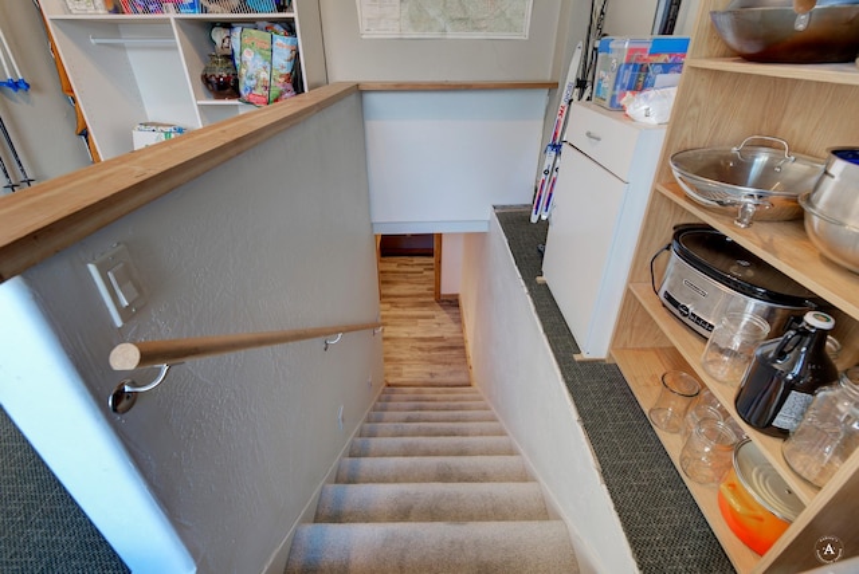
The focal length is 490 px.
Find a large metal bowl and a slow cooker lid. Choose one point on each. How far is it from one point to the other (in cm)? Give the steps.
Large metal bowl: pixel (748, 180), depth ≈ 120.2 cm
Slow cooker lid: pixel (737, 267), depth ≈ 122.3 cm
Gap across the image ≈ 21.4 cm
Depth gap = 122.3 - 120.2 = 2.1 cm
Total distance = sqrt(gap across the image^2 + depth gap^2) = sqrt(21.4^2 + 2.1^2) = 21.5 cm
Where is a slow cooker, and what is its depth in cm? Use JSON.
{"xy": [726, 282], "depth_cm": 112.7}
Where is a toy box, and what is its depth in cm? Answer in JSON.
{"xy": [636, 66], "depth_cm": 143.1}
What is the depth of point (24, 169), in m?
2.068
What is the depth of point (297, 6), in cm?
203.2
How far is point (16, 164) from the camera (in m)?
2.037
